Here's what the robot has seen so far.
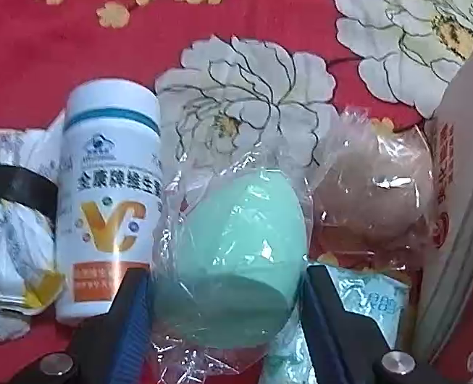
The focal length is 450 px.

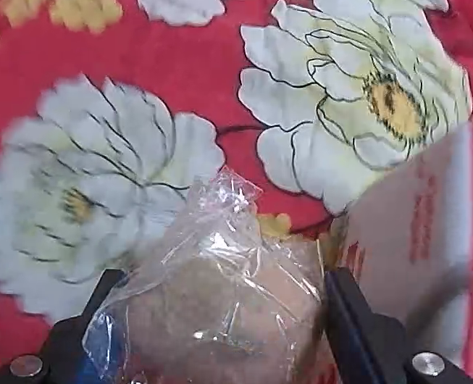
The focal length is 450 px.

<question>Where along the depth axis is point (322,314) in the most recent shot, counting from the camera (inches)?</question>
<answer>4.4 in</answer>
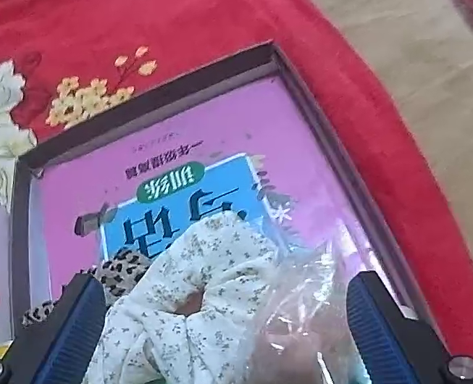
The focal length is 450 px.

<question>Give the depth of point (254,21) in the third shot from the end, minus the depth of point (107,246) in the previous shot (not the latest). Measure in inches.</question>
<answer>3.6 in</answer>
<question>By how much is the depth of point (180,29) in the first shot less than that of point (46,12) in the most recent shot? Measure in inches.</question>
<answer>9.7 in</answer>
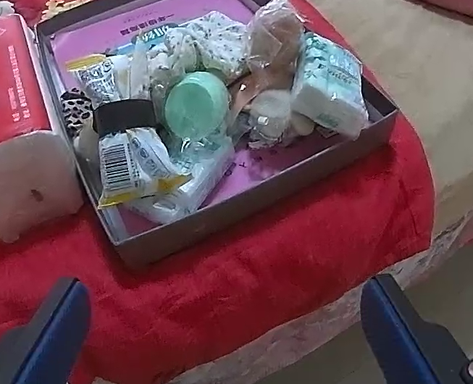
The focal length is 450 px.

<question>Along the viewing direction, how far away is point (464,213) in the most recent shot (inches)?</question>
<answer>15.5 in</answer>
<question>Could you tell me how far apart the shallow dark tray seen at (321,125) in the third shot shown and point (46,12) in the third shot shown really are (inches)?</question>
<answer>16.7 in</answer>
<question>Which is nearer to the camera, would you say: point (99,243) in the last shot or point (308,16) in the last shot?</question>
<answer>point (99,243) in the last shot</answer>
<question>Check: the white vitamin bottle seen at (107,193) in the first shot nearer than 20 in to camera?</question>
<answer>yes</answer>
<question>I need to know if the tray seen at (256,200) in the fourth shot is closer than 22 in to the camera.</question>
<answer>yes</answer>
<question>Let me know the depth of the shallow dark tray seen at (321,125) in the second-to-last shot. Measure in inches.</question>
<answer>11.0 in</answer>
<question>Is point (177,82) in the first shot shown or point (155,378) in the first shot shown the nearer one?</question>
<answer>point (155,378) in the first shot shown</answer>
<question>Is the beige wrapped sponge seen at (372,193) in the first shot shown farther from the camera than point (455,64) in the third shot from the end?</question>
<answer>no</answer>
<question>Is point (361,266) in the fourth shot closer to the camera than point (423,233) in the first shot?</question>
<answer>no</answer>
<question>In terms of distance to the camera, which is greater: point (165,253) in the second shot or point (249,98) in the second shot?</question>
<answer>point (249,98) in the second shot</answer>
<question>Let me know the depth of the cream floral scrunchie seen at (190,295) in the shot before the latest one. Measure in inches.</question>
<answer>8.4 in</answer>
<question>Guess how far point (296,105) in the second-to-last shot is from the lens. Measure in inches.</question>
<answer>12.2 in</answer>
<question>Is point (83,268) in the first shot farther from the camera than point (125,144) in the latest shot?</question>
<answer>no</answer>
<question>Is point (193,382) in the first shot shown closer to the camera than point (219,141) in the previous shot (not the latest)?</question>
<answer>yes</answer>
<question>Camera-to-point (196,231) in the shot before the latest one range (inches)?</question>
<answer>9.0 in</answer>
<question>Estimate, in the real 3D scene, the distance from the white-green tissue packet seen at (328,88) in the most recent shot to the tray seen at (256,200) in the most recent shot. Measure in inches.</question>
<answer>3.5 in</answer>
